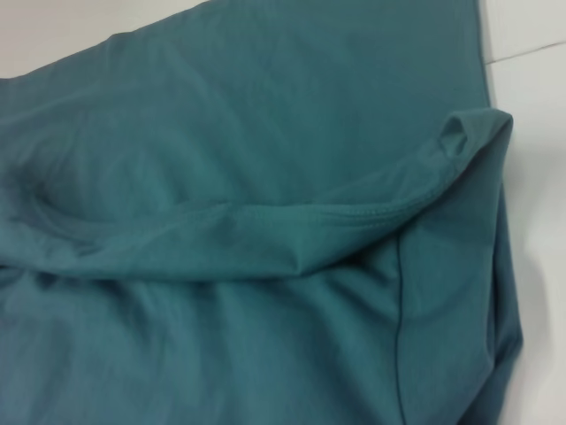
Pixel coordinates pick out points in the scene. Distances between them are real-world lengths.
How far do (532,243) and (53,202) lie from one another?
13.75 inches

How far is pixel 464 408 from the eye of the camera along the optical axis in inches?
8.48

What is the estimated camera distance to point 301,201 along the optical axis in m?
0.313

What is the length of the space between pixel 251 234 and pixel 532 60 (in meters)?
0.188

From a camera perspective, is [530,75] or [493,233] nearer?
[493,233]

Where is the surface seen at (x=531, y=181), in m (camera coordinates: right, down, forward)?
(0.117, -0.016, 0.260)

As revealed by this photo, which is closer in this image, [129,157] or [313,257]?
[313,257]

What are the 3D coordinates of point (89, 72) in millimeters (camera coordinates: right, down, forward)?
(-203, -146, 554)

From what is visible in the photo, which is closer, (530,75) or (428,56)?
(530,75)

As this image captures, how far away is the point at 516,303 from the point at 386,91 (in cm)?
16.8

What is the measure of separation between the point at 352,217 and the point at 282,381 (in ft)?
0.288

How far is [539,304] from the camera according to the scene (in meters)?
0.224

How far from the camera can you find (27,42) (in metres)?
0.700

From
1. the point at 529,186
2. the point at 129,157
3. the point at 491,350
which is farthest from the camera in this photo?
the point at 129,157

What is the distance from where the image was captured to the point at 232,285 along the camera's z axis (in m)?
0.294

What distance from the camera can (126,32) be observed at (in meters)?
0.579

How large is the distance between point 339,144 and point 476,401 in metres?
0.172

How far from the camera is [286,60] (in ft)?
1.361

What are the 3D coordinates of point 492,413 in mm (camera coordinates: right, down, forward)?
(78, 76, 207)

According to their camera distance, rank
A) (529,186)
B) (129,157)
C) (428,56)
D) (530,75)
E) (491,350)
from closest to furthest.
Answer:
(491,350) < (529,186) < (530,75) < (428,56) < (129,157)

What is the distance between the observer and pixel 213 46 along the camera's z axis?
479 millimetres

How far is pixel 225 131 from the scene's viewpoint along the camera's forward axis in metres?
0.392

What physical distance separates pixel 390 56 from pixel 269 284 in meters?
0.183
